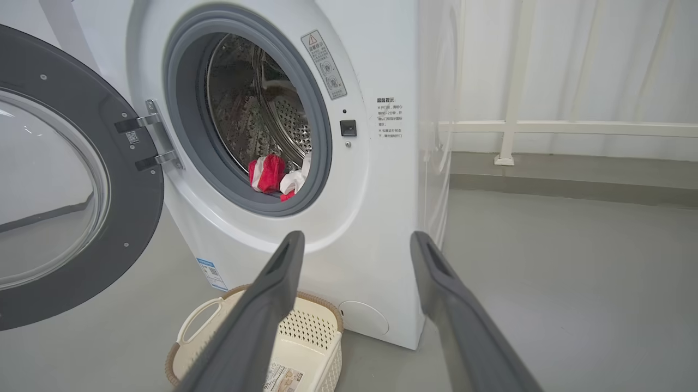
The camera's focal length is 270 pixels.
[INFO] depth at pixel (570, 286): 62.3 cm
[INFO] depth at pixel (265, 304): 7.3 cm
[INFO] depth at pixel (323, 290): 52.2 cm
